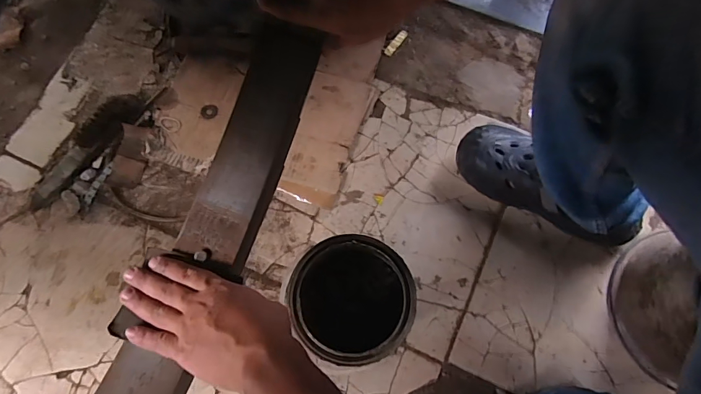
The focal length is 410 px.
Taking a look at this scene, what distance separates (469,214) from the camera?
25.97 inches

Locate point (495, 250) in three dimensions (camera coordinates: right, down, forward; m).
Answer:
(0.225, 0.083, 0.642)

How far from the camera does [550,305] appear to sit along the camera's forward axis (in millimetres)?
616

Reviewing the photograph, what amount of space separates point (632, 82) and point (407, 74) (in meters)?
0.483

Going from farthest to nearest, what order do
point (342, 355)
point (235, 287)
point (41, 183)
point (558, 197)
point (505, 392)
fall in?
1. point (41, 183)
2. point (505, 392)
3. point (558, 197)
4. point (342, 355)
5. point (235, 287)

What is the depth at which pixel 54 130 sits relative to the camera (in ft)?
2.350

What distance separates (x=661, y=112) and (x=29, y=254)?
837 mm

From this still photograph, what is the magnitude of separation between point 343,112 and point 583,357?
0.526m

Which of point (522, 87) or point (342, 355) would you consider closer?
point (342, 355)

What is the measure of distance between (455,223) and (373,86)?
288 millimetres

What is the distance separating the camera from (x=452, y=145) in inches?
27.50

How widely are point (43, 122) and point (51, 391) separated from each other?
0.439 m

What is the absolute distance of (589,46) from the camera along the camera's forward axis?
1.047 ft

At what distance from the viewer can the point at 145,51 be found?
75.2 centimetres

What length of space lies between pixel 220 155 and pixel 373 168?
0.321 m

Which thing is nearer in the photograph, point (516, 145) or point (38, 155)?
point (516, 145)

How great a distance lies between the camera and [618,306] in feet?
1.953

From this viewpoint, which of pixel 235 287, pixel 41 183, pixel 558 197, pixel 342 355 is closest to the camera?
pixel 235 287

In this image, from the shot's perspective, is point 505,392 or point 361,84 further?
point 361,84

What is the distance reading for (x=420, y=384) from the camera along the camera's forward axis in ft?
1.990

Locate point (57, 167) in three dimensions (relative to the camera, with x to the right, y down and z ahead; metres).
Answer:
(-0.476, -0.048, 0.672)

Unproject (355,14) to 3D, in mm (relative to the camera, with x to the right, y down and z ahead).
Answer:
(5, -168, 380)

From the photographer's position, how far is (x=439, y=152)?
70.0 cm
